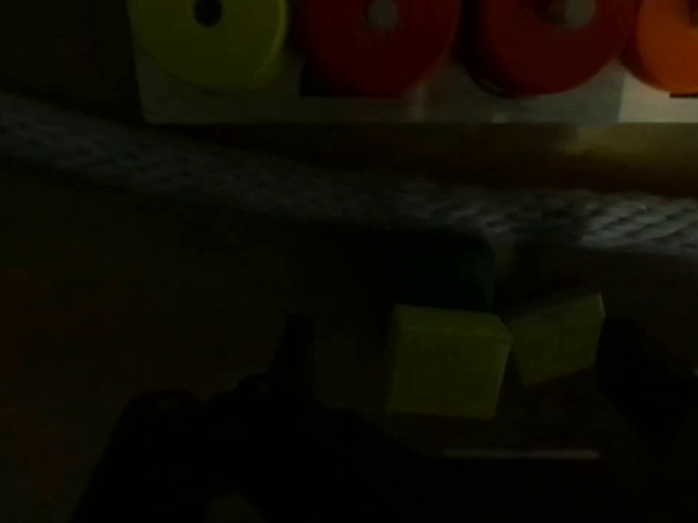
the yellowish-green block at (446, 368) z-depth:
15.1 centimetres
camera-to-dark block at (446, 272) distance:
16.2 centimetres
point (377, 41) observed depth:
12.8 centimetres
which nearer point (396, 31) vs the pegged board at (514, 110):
Point (396, 31)
